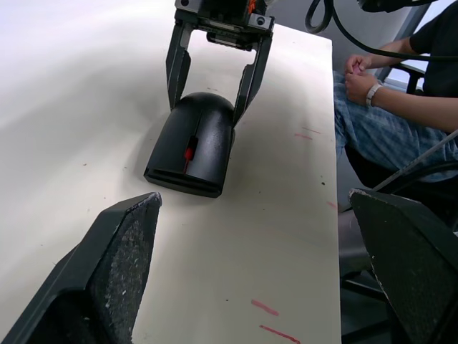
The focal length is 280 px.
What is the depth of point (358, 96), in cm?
87.9
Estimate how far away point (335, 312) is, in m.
0.162
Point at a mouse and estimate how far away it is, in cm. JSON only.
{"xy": [188, 161], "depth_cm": 19.5}
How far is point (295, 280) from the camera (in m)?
0.171
